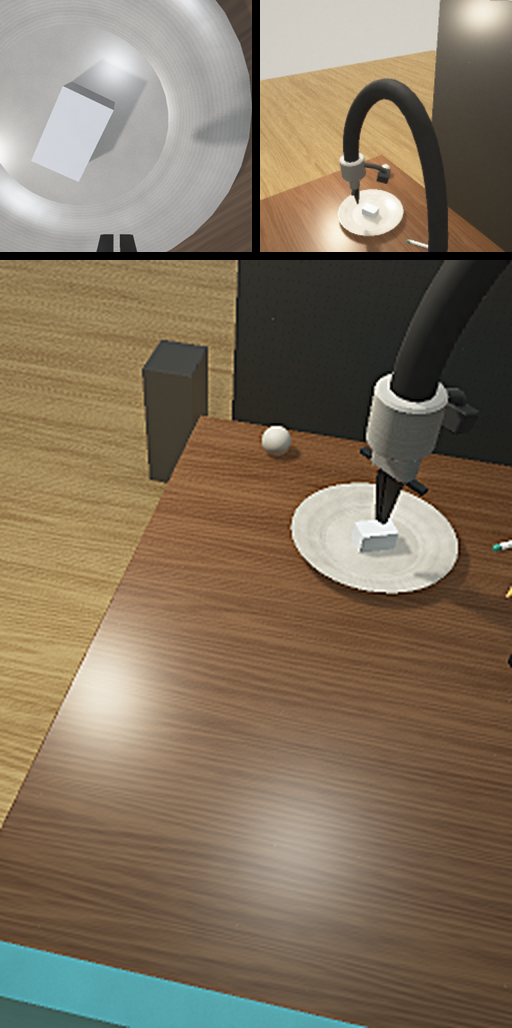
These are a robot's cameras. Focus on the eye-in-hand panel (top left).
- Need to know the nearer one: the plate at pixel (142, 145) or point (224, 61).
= point (224, 61)
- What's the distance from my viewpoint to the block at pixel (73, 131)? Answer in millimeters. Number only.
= 138
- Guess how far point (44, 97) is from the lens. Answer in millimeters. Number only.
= 157
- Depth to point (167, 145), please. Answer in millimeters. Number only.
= 166
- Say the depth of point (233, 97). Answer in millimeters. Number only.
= 147
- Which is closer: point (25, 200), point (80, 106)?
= point (80, 106)
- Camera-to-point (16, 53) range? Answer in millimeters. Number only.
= 150
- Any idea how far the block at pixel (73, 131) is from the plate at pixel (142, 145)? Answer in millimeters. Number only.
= 49
